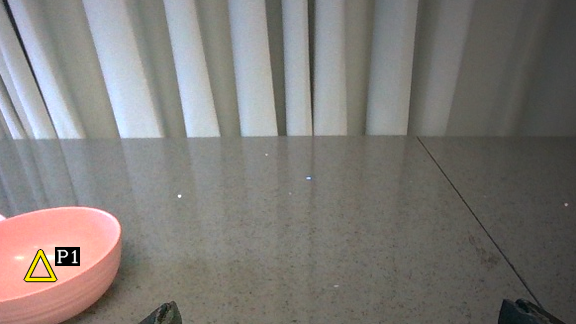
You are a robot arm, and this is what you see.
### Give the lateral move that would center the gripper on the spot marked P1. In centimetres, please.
left 23.8

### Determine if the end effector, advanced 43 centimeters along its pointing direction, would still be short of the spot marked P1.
nope

